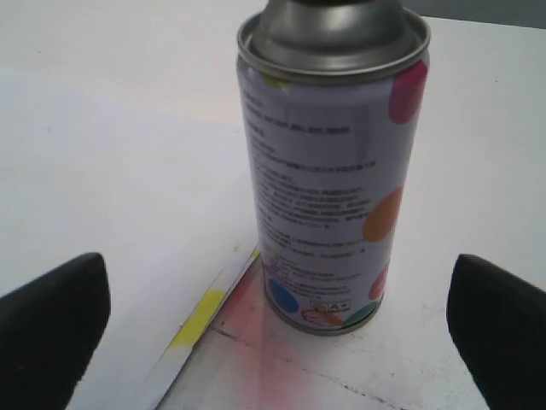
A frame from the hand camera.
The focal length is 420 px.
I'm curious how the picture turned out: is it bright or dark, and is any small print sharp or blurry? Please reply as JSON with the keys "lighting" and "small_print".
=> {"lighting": "bright", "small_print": "blurry"}
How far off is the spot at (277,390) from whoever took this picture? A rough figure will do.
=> 18 cm.
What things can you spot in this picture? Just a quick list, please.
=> Spray can, white surface, black gripper fingers
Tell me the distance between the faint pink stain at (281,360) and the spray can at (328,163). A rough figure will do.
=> 10 cm.
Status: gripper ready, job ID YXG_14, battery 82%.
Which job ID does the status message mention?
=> YXG_14
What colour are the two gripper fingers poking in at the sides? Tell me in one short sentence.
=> The gripper fingers are black.
